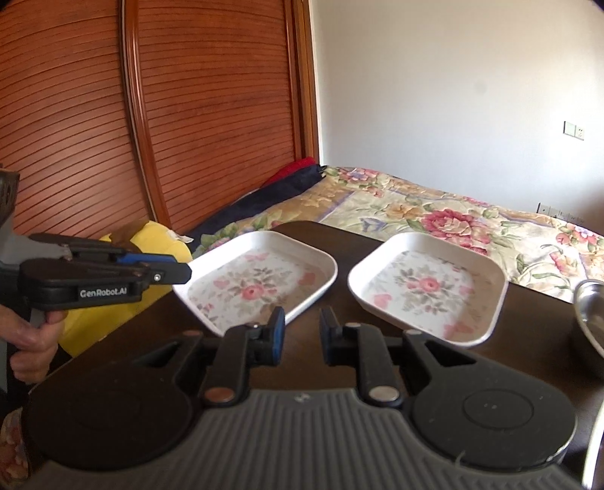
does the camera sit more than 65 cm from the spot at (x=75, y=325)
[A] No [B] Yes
A
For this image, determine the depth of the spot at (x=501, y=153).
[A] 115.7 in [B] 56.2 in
B
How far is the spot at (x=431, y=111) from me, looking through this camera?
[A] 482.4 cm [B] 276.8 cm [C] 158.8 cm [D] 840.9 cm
C
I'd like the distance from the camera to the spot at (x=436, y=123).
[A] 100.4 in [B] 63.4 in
B
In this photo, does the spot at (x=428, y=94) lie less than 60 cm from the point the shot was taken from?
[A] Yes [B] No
B
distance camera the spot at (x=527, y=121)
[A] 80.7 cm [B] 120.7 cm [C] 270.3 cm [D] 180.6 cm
B
